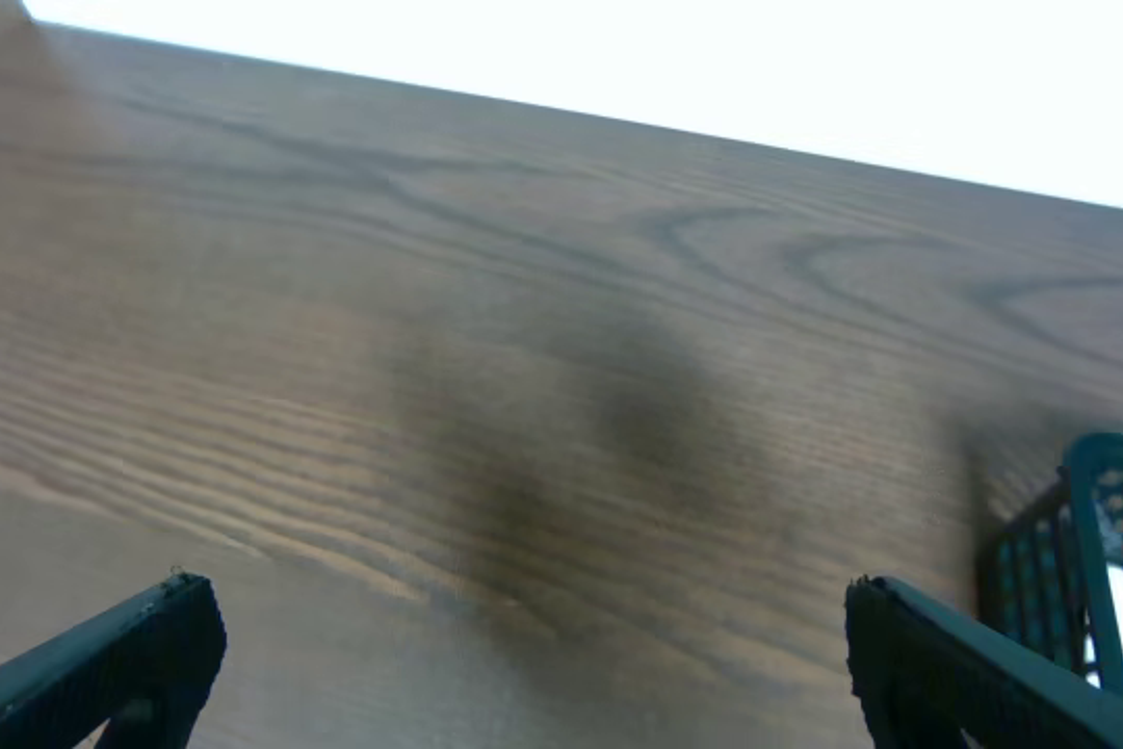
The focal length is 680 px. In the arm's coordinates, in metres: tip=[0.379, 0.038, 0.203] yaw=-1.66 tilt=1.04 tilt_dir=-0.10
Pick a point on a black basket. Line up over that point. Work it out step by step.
Black basket: at (1103, 573)
Where the gripper would land: below the picture
Gap right in the picture ≈ 0.207 m
Gap up in the picture ≈ 0.050 m
Picture right, in the arm's axes = (cos(yaw), sin(yaw)) = (cos(-1.66), sin(-1.66)) = (-0.089, -0.996)
Picture up, in the arm's axes = (-sin(yaw), cos(yaw)) = (0.996, -0.089)
Move = gap right × picture right + gap up × picture up = 0.207 × (-0.089, -0.996) + 0.050 × (0.996, -0.089) = (0.031, -0.211) m
New position = tip + move = (0.379, 0.038) + (0.031, -0.211) = (0.410, -0.173) m
Distance to move = √(0.031² + (-0.211)²) = 0.213 m
Already lined up (within 0.02 m)? 0.213 ≥ 0.02, so no
